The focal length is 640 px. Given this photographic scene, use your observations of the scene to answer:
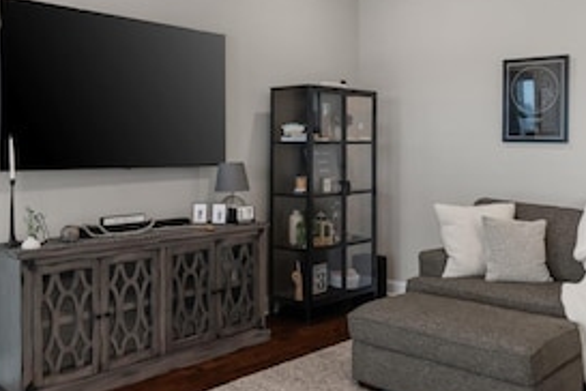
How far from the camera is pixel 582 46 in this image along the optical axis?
4.26m

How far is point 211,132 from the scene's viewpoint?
414 cm

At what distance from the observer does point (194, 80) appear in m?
3.99

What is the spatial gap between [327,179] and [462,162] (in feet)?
3.38

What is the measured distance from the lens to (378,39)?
525cm

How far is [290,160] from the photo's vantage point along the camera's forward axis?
469 cm

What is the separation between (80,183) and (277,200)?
5.22 feet

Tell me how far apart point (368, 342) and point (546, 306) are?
0.92 meters

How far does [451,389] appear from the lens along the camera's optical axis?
294cm

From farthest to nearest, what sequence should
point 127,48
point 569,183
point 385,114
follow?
point 385,114 > point 569,183 > point 127,48

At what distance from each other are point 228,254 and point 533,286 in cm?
173

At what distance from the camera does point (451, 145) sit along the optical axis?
16.0 ft

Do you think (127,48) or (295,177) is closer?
(127,48)

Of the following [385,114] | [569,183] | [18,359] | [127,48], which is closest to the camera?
[18,359]

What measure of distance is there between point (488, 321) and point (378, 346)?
52cm

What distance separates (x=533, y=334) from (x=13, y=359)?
2352 millimetres

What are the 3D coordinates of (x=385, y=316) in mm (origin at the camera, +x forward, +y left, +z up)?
(3154, -436, -575)

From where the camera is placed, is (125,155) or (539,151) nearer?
(125,155)

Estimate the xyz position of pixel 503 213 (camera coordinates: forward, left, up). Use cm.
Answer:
(407, -130, -10)

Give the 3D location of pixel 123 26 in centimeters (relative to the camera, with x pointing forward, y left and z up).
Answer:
(355, 98, 98)

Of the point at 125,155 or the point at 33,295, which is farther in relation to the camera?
the point at 125,155

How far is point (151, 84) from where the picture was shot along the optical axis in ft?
12.2

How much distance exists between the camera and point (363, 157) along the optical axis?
505cm
